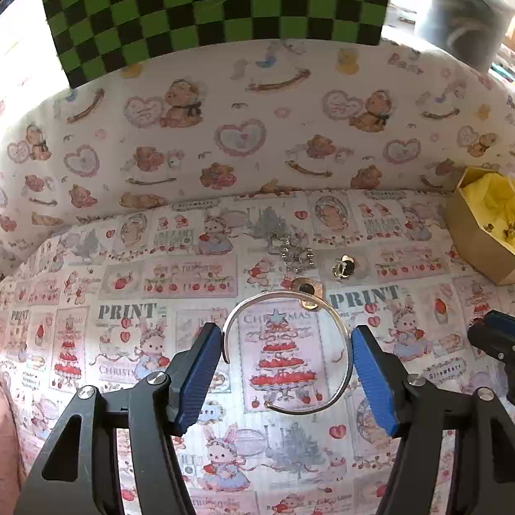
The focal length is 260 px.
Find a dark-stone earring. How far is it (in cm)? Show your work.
Location: (343, 268)
Edges: (336, 278), (353, 259)
Apparent span = sqrt((353 - 336)^2 + (278 - 259)^2) = 25 px
Actual span ≈ 1.9 cm
Distance = focal length * actual span / apparent span = 260 * 1.9 / 25 = 19.8 cm
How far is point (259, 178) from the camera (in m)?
0.207
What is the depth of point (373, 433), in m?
0.130
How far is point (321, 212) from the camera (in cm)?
21.5
